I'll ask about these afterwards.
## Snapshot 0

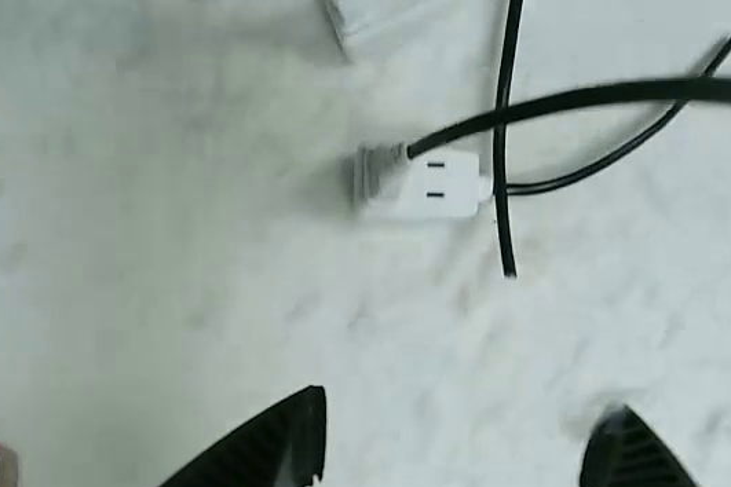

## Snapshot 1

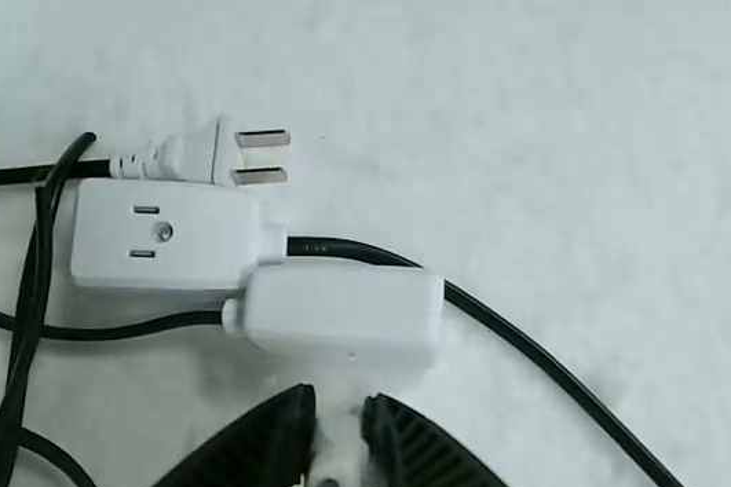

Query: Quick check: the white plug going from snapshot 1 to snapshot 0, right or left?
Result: Right
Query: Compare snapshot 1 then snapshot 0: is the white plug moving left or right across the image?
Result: Right
